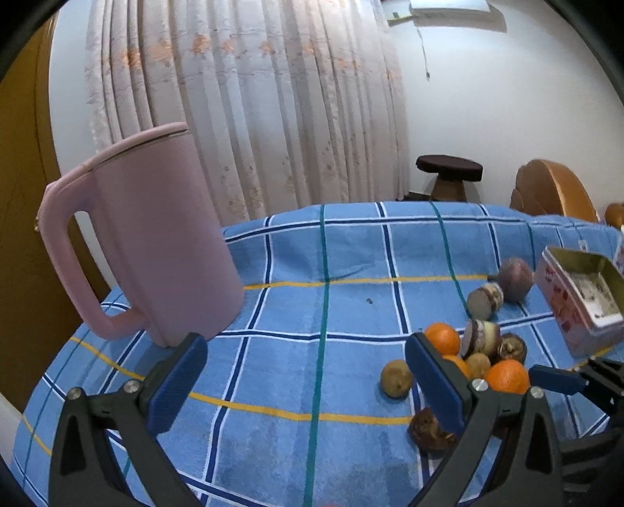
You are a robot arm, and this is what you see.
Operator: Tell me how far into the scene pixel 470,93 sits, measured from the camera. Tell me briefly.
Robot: The depth is 138.1 cm.
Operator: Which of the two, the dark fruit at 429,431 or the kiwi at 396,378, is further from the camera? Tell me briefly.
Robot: It would be the kiwi.
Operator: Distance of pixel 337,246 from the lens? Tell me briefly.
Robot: About 28.9 cm.
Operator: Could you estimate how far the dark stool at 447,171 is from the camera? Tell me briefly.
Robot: Around 153.5 cm.
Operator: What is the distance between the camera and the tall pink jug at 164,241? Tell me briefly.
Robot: Approximately 18.1 cm.
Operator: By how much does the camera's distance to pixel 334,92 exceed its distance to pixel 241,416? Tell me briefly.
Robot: 95.4 cm, approximately.
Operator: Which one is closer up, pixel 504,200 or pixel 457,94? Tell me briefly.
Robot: Pretty sure it's pixel 457,94.
